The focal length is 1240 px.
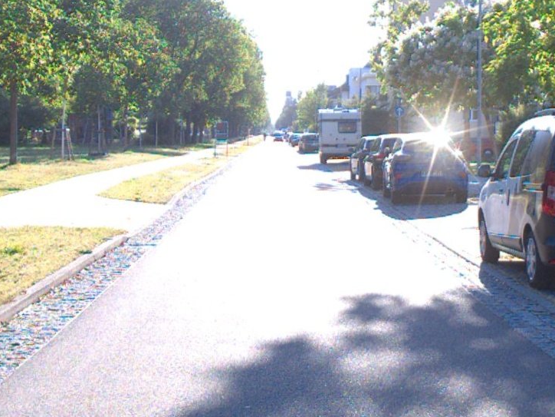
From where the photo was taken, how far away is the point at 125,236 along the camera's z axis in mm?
18872

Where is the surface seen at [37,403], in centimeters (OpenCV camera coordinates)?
(-139, 107, 726)

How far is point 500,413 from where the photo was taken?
692 centimetres

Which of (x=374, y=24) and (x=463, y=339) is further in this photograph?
(x=374, y=24)

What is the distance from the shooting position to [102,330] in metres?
10.1

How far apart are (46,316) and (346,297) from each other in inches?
114

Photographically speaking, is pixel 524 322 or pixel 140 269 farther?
pixel 140 269

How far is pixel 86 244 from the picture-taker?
55.9 ft

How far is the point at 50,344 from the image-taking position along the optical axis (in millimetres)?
9429

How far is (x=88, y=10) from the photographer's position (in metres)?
37.9

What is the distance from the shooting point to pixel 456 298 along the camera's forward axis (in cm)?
1218

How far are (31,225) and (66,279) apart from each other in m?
6.60

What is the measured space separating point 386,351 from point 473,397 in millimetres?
1586

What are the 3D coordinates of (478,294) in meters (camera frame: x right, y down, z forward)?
(2.01, 0.82, 12.41)

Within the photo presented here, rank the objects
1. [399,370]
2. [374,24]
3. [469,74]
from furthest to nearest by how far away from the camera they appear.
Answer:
1. [374,24]
2. [469,74]
3. [399,370]

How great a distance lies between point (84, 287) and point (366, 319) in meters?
3.76

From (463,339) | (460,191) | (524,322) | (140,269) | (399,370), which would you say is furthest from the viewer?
(460,191)

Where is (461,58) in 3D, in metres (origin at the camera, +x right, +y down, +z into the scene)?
(7.07, -5.45, 47.10)

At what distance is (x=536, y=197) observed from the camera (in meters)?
12.9

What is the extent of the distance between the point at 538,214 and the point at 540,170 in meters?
0.44

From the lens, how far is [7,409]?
23.4 feet

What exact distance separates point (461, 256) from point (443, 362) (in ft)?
27.5
